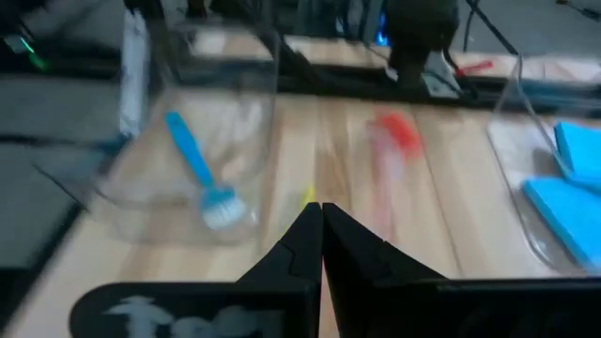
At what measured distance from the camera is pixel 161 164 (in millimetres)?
358

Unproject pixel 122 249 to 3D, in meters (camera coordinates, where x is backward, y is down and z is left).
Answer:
(-0.285, 0.077, 0.164)

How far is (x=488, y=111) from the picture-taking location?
455 millimetres

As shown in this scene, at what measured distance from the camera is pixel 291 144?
1.290 ft

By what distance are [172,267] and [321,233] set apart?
0.786ft

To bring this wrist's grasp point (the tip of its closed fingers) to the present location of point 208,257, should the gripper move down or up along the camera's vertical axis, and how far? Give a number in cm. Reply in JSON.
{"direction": "down", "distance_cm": 6.6}

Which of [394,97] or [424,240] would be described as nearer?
[424,240]

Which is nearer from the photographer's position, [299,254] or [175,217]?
[299,254]

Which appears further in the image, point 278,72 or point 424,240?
point 278,72

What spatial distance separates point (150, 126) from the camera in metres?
0.40

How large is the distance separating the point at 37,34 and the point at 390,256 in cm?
63.8

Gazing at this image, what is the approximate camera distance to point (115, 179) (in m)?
0.34

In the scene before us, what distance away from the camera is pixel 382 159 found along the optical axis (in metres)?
0.38

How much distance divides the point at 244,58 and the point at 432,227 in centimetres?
32.9

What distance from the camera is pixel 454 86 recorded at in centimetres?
45.2

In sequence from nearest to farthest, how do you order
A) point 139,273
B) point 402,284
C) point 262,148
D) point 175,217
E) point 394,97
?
point 402,284, point 139,273, point 175,217, point 262,148, point 394,97

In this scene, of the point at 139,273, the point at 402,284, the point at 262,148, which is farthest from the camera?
the point at 262,148

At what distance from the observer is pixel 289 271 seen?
6.1cm

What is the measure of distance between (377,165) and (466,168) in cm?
11.2

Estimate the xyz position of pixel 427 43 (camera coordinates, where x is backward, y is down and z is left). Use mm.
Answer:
(-386, -155, -163)

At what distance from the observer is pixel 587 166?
33.8cm

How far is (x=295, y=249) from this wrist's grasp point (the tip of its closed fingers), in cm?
4.0

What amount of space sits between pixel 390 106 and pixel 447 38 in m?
0.12

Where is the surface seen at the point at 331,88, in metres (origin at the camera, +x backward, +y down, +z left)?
(-0.458, -0.116, -0.050)

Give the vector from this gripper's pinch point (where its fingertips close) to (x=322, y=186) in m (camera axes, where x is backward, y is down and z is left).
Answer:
(-0.238, 0.004, -0.017)

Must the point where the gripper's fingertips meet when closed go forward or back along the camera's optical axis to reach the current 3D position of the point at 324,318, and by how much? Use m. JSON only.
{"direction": "forward", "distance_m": 0.143}

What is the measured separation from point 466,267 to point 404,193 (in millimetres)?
95
